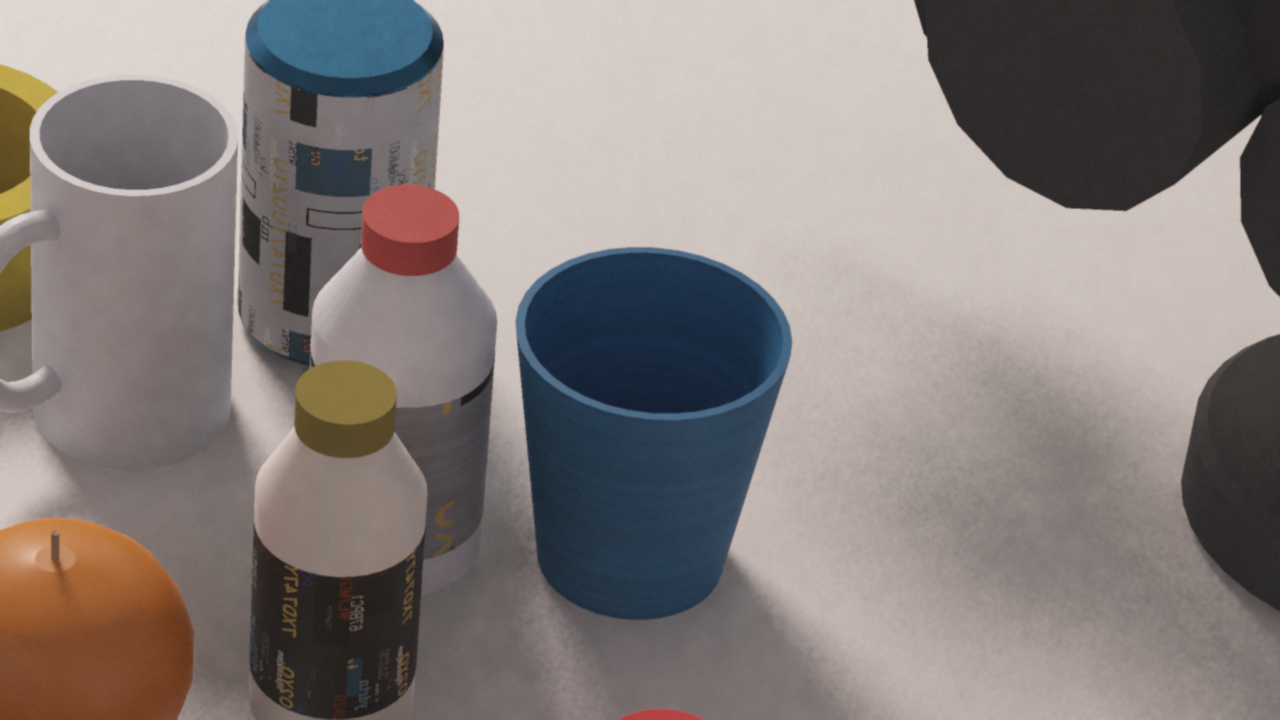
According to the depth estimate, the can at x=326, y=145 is 1.39 metres from the camera.
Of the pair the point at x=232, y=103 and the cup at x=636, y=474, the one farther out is the point at x=232, y=103.
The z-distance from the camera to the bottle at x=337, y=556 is 1.26 metres.
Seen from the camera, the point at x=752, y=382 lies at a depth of 1.36 metres.
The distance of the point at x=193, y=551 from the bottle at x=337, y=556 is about 0.13 metres.
